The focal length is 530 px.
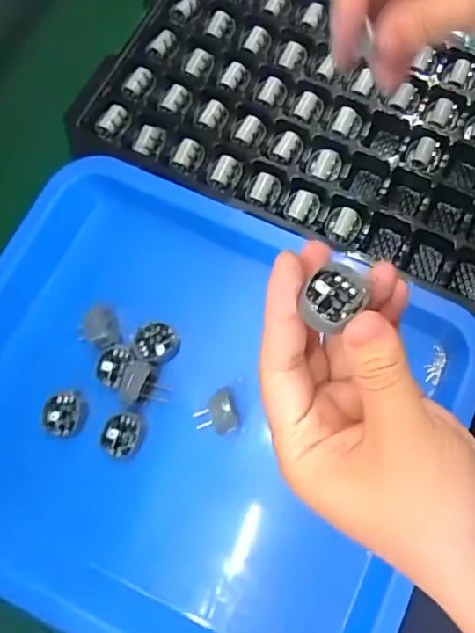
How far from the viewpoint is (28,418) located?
1.360 ft

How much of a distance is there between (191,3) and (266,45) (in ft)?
0.225

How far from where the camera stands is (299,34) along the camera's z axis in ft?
1.302

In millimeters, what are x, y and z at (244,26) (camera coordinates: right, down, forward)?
(7, -239, 408)

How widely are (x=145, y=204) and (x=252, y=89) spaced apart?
123mm

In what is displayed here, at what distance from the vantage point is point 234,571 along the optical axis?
0.374 meters

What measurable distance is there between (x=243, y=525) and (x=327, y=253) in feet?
0.725

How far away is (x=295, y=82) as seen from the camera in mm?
388

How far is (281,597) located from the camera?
1.199ft

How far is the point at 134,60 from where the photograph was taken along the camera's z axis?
0.418 m

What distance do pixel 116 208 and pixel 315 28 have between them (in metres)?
0.212

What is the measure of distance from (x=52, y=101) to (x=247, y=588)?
1945 mm

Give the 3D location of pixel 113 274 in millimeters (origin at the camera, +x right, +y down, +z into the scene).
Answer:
(-88, -39, 434)

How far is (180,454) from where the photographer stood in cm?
38.8

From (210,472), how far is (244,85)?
11.15 inches

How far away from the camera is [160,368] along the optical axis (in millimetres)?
400

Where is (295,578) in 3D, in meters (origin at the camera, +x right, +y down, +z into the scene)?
(0.043, 0.158, 0.366)

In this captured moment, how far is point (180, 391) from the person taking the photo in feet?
1.302
